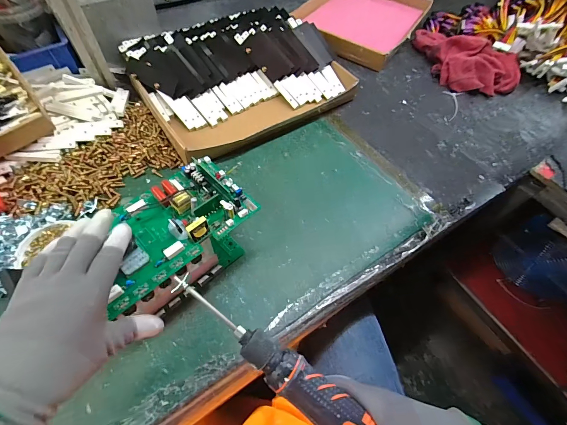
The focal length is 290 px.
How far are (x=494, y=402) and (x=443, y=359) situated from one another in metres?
0.203

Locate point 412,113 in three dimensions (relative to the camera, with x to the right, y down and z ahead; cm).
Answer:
(29.5, -22.8, 67.0)

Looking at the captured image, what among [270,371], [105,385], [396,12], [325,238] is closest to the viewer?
[270,371]

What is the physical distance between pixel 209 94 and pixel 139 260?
409mm

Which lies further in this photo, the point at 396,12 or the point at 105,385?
the point at 396,12

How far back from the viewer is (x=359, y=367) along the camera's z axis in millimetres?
483

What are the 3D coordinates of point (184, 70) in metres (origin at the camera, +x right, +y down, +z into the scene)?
(-0.205, -0.293, 0.604)

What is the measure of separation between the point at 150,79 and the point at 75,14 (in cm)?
14.9

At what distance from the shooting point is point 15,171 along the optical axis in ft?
1.660

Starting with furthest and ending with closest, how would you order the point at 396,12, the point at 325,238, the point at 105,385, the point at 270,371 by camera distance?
the point at 396,12 > the point at 325,238 > the point at 105,385 > the point at 270,371

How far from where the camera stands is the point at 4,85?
51.1 cm

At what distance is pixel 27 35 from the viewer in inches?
24.12

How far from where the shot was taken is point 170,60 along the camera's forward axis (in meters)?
0.604

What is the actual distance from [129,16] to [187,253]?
58.0 cm

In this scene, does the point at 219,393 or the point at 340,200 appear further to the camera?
the point at 340,200

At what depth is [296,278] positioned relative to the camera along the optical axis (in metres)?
0.445

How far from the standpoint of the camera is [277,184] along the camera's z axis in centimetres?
54.2

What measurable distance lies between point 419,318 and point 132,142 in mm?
1163

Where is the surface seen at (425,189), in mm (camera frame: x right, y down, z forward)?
(263, -43, 542)

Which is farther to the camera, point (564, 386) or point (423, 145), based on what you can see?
point (564, 386)

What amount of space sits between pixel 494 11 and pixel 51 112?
1.104m

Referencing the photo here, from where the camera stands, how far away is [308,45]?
66.6 centimetres

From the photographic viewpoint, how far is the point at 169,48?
0.613 m
